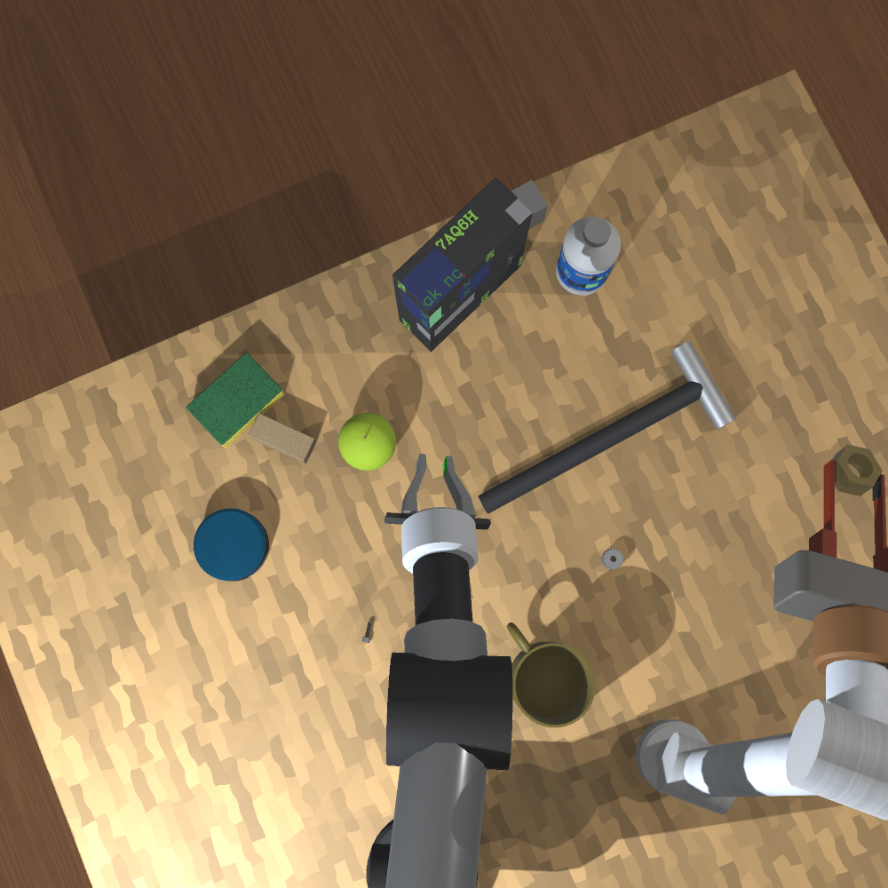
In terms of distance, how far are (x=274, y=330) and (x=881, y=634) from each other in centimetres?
79.5

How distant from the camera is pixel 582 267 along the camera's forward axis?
1272 mm

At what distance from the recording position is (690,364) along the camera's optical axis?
1331mm

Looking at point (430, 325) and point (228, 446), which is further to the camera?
point (228, 446)

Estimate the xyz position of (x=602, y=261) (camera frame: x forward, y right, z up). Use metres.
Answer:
(1.265, 0.182, 0.210)

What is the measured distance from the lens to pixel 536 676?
1297mm

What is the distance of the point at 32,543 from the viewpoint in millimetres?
1324

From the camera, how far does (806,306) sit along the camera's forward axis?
136.8 cm

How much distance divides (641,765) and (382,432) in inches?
19.05

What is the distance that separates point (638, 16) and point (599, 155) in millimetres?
1085

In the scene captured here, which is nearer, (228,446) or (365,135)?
(228,446)

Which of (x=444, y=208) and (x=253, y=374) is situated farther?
(x=444, y=208)

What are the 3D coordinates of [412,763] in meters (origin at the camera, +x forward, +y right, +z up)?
(0.916, -0.026, -0.266)

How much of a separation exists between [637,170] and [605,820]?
0.80m

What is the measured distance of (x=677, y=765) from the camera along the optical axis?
111.4cm

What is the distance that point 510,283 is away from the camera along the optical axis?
54.05 inches

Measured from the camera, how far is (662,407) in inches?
52.10
